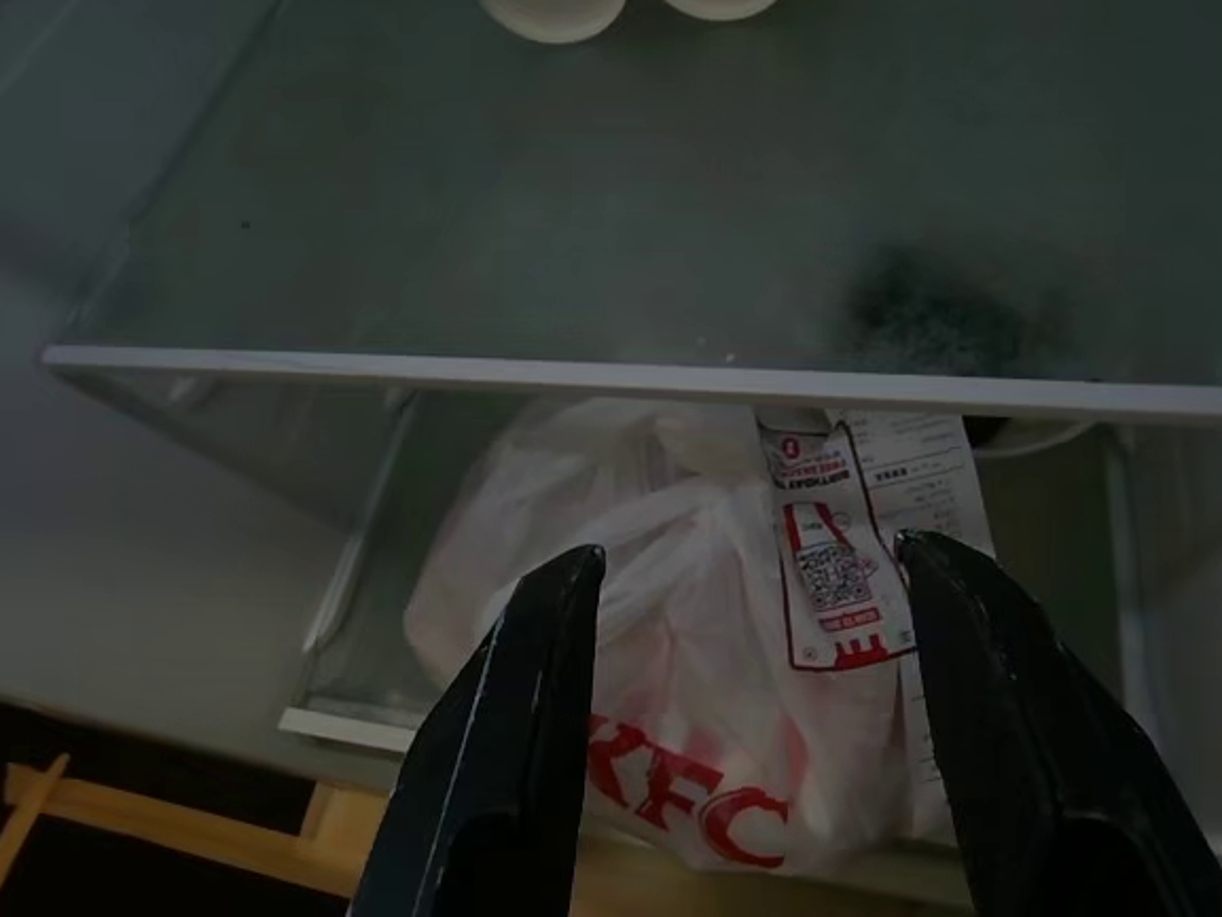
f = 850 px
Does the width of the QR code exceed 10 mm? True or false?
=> True.
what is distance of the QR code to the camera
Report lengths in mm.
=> 344 mm.
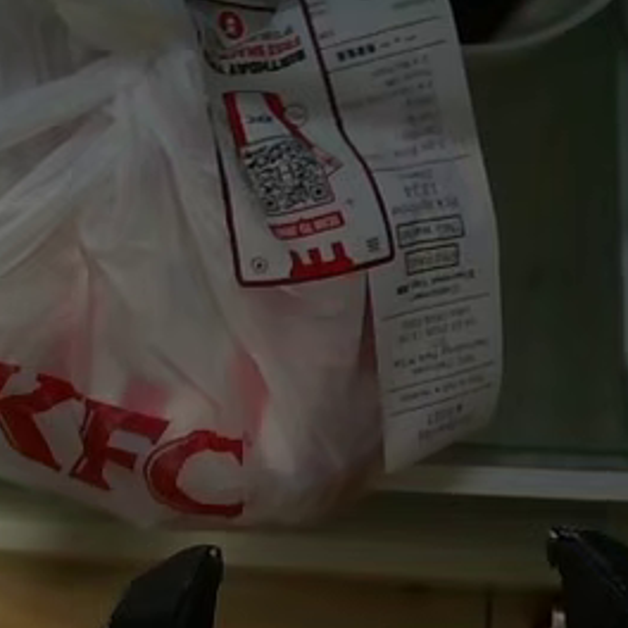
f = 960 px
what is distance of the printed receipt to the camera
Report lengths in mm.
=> 323 mm.
